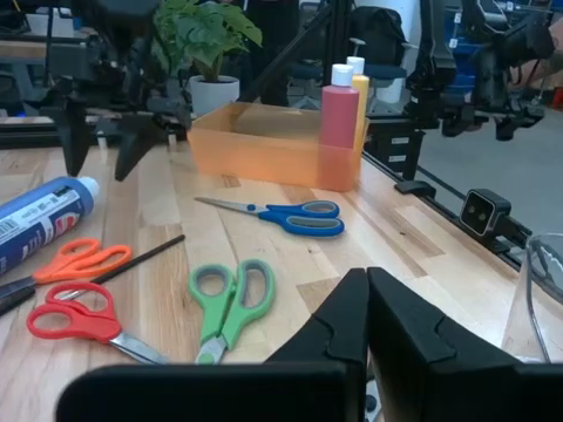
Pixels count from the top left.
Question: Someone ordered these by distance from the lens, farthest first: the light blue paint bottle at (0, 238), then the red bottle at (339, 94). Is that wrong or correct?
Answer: wrong

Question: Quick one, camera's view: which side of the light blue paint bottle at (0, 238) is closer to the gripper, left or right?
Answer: right

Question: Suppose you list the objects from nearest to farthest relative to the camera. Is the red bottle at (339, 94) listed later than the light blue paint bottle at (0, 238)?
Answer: yes

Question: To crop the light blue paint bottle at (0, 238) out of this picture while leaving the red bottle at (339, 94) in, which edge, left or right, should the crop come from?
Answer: left

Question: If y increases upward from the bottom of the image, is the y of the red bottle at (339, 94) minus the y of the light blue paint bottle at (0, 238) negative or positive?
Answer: positive

